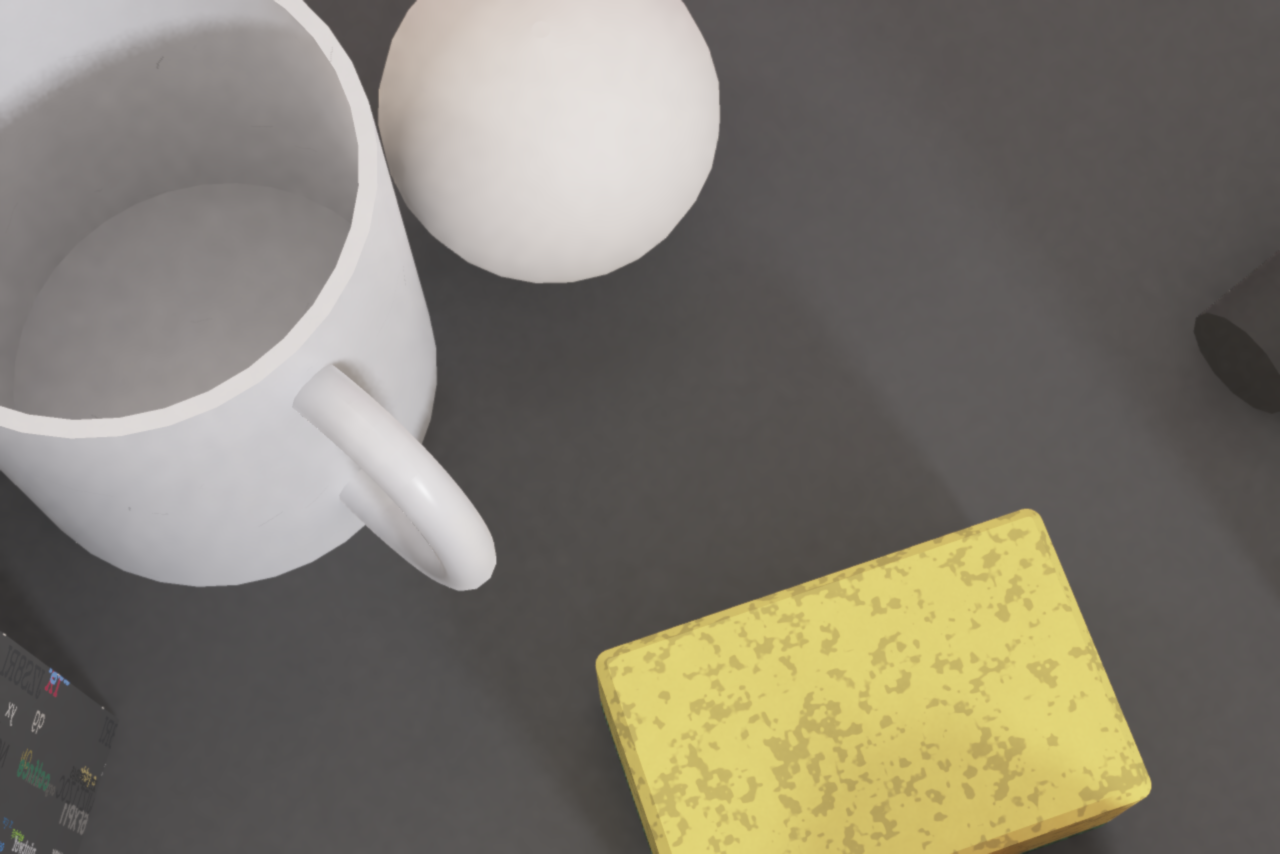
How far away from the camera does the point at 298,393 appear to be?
1.155 feet

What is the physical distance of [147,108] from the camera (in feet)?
1.359

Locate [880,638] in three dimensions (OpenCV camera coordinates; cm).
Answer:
(4.3, 3.8, 38.2)

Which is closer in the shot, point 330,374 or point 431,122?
point 330,374

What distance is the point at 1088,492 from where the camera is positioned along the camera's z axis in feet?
1.415

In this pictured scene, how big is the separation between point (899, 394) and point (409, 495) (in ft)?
0.419

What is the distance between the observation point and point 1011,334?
442 mm

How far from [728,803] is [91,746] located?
0.402 ft

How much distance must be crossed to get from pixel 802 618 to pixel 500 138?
0.102 metres

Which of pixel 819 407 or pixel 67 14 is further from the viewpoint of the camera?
pixel 819 407

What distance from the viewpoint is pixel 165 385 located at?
43.6cm

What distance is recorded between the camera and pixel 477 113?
39.1cm

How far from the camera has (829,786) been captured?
0.374m

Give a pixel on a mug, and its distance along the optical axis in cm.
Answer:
(194, 274), 44.3 cm

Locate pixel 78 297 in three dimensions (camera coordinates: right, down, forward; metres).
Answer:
(-0.115, -0.027, 0.442)

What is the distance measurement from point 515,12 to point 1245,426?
6.67 inches

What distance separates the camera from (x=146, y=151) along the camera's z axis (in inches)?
16.94

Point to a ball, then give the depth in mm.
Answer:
(549,129), 389 mm

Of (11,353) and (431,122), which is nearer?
(431,122)
